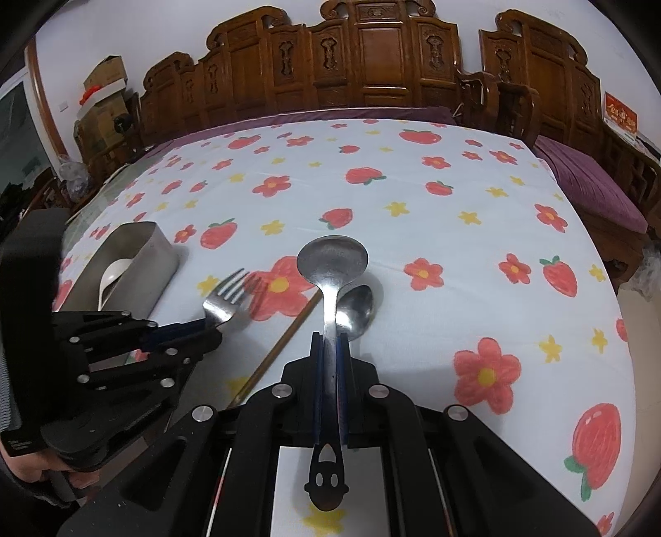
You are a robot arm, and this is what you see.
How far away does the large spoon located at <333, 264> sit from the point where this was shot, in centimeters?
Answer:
15.0 centimeters
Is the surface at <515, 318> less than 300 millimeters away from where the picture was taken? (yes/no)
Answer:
yes
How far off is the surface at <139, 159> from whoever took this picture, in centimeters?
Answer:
122.5 centimeters
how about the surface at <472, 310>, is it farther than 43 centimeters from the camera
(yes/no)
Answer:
no
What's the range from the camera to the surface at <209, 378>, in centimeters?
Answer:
16.9 centimeters
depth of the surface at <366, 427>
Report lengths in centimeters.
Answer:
6.9 centimeters
